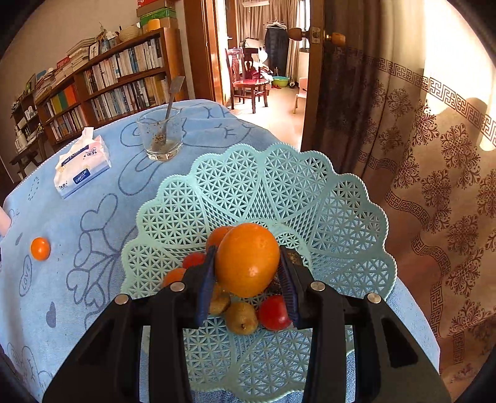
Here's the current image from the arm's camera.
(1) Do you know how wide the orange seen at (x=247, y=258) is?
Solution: From the image, the width of the orange seen at (x=247, y=258) is estimated at 1.4 inches.
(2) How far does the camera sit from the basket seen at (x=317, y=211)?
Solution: The basket seen at (x=317, y=211) appears at a camera distance of 6.8 inches.
